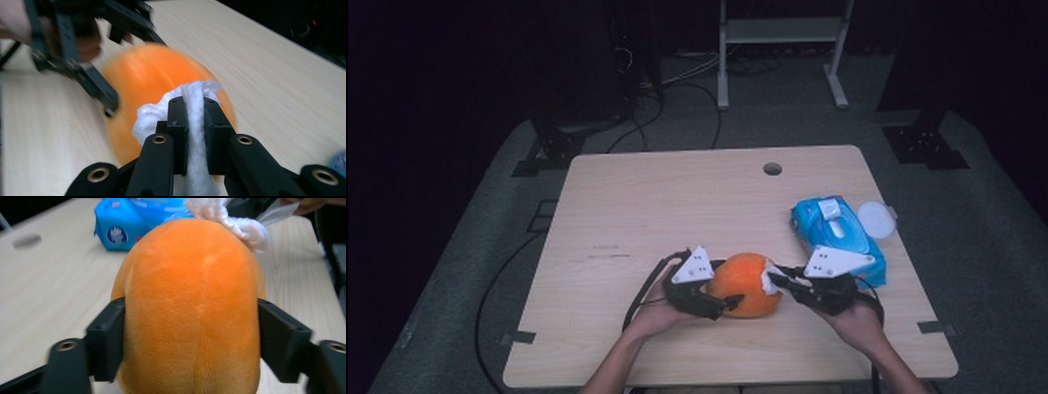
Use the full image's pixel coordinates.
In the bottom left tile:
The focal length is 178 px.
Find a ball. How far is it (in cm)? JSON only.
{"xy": [192, 299], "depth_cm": 7.0}
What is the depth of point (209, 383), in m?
0.068
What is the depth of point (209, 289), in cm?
7.1
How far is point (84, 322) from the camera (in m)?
0.206
